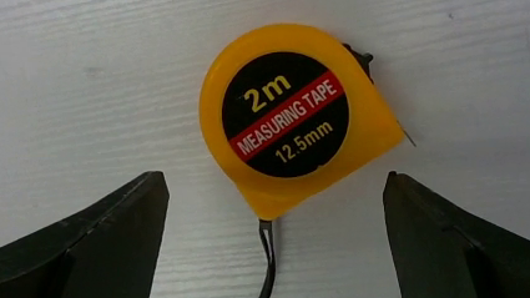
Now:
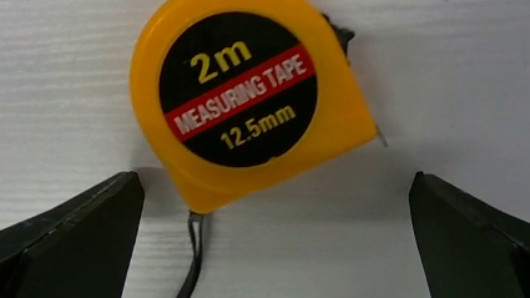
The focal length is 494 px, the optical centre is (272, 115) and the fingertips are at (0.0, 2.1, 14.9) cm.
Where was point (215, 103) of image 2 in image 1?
[267, 126]
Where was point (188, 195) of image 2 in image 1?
[256, 205]
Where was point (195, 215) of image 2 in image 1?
[263, 222]
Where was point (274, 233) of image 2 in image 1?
[335, 236]
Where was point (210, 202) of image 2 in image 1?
[273, 209]
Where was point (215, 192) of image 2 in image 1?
[276, 201]
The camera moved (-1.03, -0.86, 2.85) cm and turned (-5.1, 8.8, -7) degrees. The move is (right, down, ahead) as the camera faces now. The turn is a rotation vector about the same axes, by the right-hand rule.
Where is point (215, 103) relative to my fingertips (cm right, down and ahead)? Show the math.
Match in image 1: (267, 126)
Lens distortion: small
Without the rotation = (267, 126) rotated by (5.1, -8.8, 7) degrees = (192, 76)
Shift in y = 76 - 103 = -27 px
Pixels from centre = 76 - 115 = -39 px
Depth = (focal length × move down - pixels from centre × move ahead) / shift = (494 × (-0.86) - (-39) × 2.85) / (-27) = (-424.84 - (-111.15)) / (-27) = -313.69 / (-27) = 11.6 cm
Right of the camera = (x - centre x) × depth / focal length = (215 - 272) × 11.6 / 494 = -1.3 cm
Down from the camera = (y - centre y) × depth / focal length = (103 - 115) × 11.6 / 494 = -0.3 cm
From the fingertips = (right, down, depth) - fingertips = (-1.3, -0.3, 11.6) - (0.0, 2.1, 14.9) = (-1.3, -2.4, -3.3) cm
If I closed now, would that point be between the fingertips? no
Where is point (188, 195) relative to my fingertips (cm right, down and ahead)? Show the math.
Match in image 1: (256, 205)
Lens distortion: small
Without the rotation = (256, 205) rotated by (5.1, -8.8, 7) degrees = (172, 154)
Shift in y = 154 - 195 = -41 px
Pixels from centre = 154 - 115 = 39 px
Depth = (focal length × move down - pixels from centre × move ahead) / shift = (494 × (-0.86) - 39 × 2.85) / (-41) = (-424.84 - 111.15) / (-41) = -535.99 / (-41) = 13.1 cm
Right of the camera = (x - centre x) × depth / focal length = (188 - 272) × 13.1 / 494 = -2.2 cm
Down from the camera = (y - centre y) × depth / focal length = (195 - 115) × 13.1 / 494 = 2.1 cm
From the fingertips = (right, down, depth) - fingertips = (-2.2, 2.1, 13.1) - (0.0, 2.1, 14.9) = (-2.2, 0.0, -1.8) cm
If I closed now, would that point be between the fingertips? maybe
